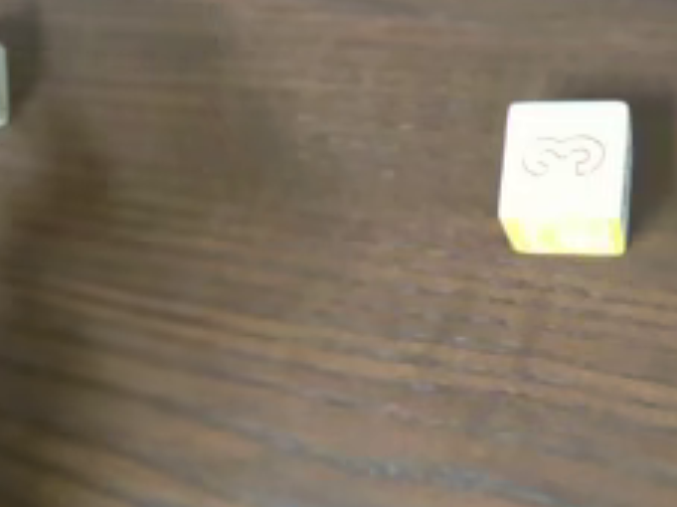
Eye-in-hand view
The physical width of the cube at (568, 138) comes out to 3 centimeters.
